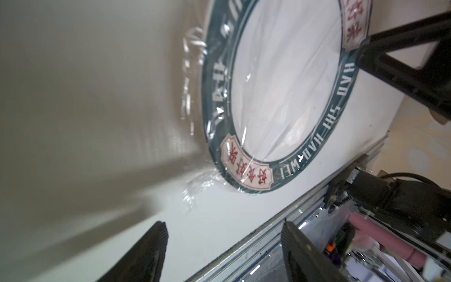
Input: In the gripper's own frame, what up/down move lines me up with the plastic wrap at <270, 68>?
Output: 8.0 cm up
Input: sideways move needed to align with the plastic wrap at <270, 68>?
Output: 3.1 cm to the right
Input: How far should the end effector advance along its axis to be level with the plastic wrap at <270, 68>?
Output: ~5.6 cm
